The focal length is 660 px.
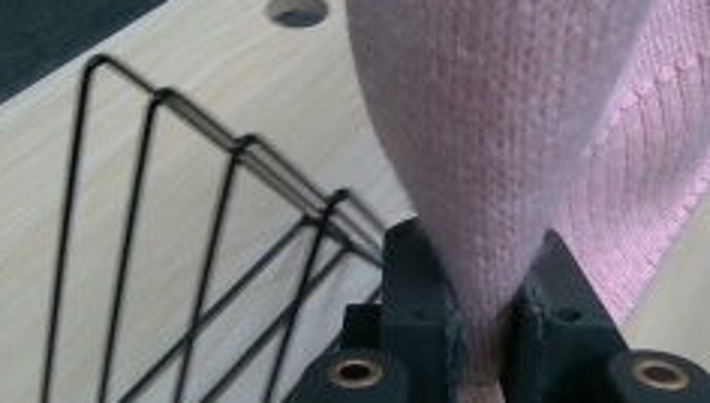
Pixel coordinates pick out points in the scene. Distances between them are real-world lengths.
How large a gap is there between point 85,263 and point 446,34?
35.0 cm

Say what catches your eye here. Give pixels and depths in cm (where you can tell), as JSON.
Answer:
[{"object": "rack", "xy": [206, 287]}, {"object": "fabric", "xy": [494, 169], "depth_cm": 7.5}]

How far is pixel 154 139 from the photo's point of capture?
1.426ft

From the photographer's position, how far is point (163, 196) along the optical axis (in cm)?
40.4

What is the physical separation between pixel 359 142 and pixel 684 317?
0.741ft

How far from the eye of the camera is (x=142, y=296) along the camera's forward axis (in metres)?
0.359

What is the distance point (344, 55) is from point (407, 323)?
0.432 m

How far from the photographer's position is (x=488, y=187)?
77mm

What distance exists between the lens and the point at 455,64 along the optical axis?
0.225ft

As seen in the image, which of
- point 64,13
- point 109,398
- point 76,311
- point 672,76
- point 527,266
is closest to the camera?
point 527,266

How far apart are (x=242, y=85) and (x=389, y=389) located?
422mm

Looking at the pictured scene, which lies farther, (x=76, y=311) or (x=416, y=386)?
(x=76, y=311)

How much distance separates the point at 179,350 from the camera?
0.338 m

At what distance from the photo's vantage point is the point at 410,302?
84 mm

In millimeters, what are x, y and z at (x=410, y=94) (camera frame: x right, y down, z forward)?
(6, -12, 74)

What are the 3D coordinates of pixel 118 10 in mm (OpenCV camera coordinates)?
(-575, -466, 1671)

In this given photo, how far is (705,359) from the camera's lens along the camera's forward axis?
1.098 ft

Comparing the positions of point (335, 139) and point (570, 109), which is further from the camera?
point (335, 139)
